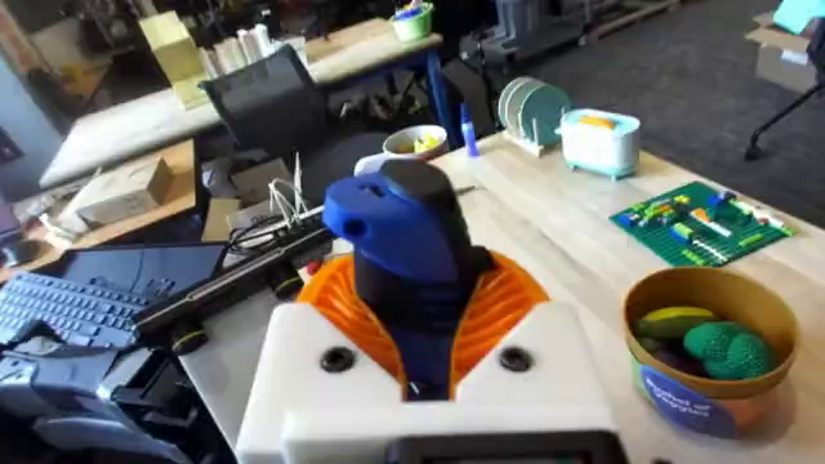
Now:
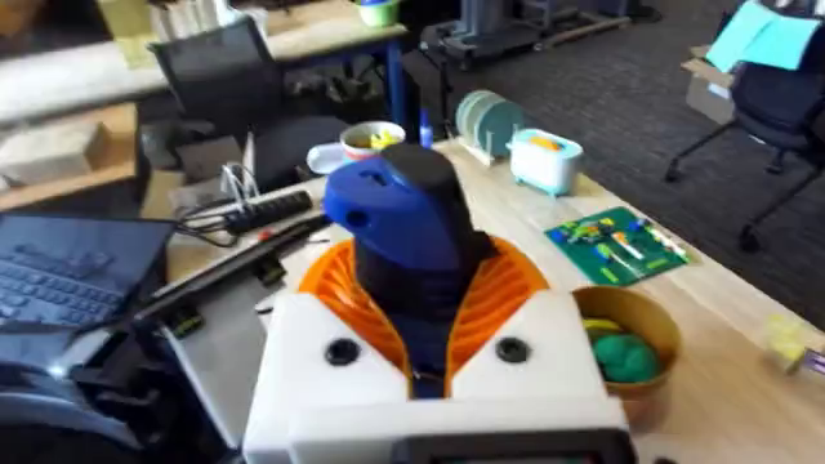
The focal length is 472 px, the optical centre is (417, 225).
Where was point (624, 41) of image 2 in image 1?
[676, 23]
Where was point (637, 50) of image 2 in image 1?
[694, 29]
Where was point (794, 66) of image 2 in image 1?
out of view
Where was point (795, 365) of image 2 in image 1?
out of view
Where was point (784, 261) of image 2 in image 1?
out of view
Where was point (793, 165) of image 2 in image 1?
out of view
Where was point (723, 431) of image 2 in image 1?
out of view
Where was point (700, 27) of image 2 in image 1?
out of view
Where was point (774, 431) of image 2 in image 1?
out of view
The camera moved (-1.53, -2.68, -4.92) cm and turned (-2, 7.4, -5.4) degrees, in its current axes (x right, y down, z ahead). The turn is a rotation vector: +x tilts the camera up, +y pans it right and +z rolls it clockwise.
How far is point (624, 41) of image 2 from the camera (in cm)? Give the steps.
Match in image 1: (676, 23)
Lens distortion: small
With the camera's turn undone = (676, 23) rotated by (2, -7.4, 5.4) degrees = (622, 38)
Disparity in y = 38 − 41 = -3 px, too small to triangulate
Depth by eye ≈ 429.4 cm
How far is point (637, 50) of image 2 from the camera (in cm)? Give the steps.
Match in image 1: (694, 29)
Lens distortion: small
With the camera's turn undone = (694, 29) rotated by (2, -7.4, 5.4) degrees = (637, 46)
Disparity in y = 46 − 50 = -4 px, too small to triangulate
Depth by eye ≈ 409.9 cm
